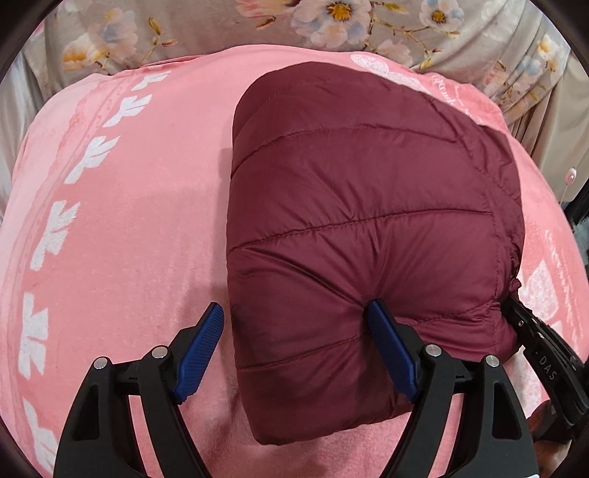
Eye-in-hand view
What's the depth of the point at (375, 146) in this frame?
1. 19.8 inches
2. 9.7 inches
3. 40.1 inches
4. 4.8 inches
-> 4
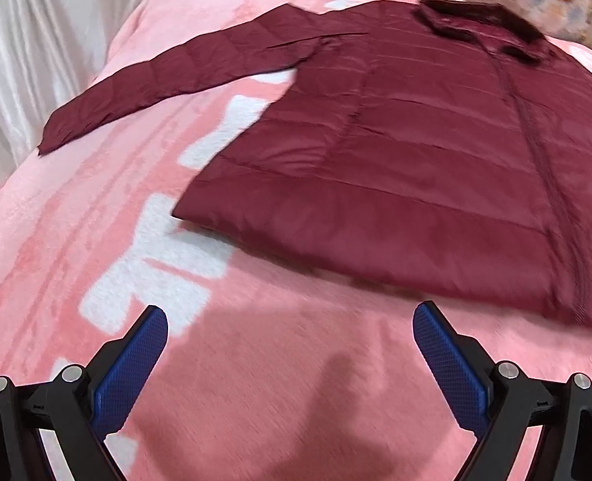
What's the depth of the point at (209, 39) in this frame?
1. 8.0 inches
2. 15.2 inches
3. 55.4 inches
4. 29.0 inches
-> 2
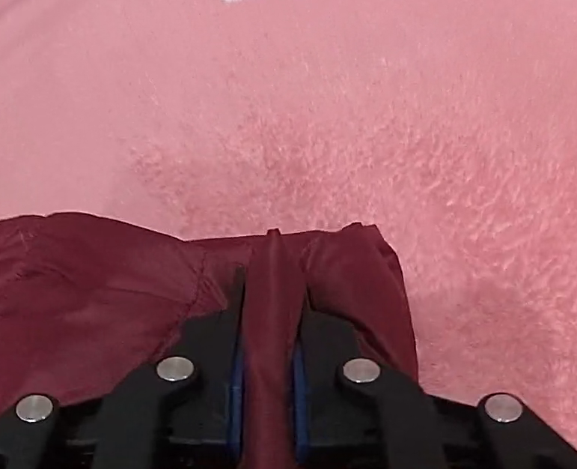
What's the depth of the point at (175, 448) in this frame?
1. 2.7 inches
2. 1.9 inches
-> 1
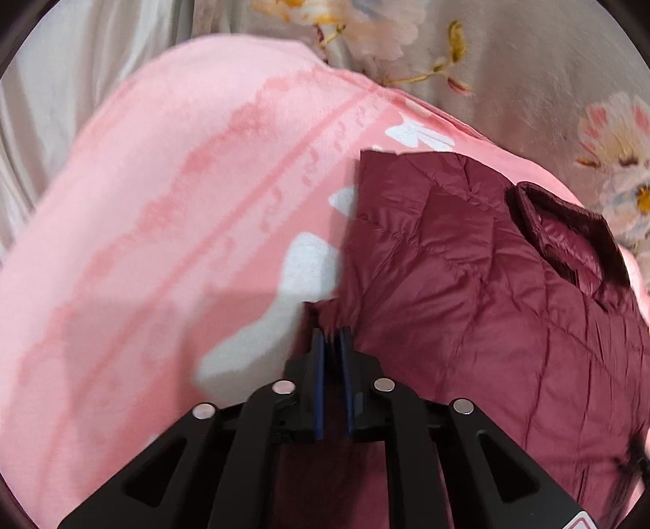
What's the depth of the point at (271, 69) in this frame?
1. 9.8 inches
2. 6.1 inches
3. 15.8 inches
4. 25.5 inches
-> 1
